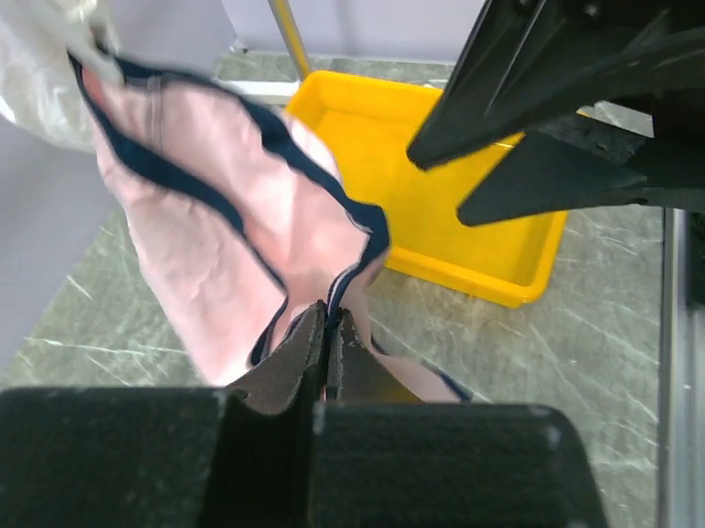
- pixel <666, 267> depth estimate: 0.44 metres
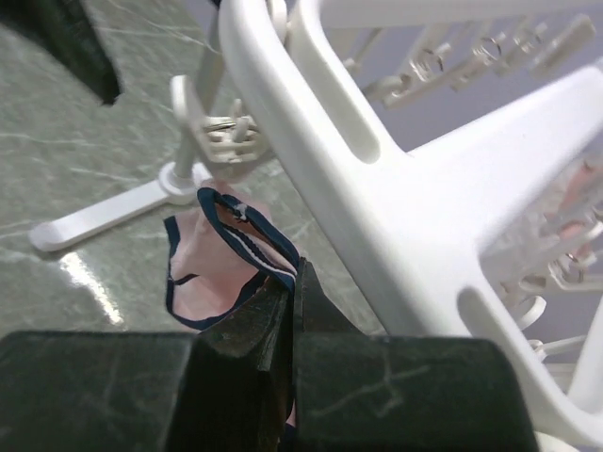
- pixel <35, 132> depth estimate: 0.49 metres
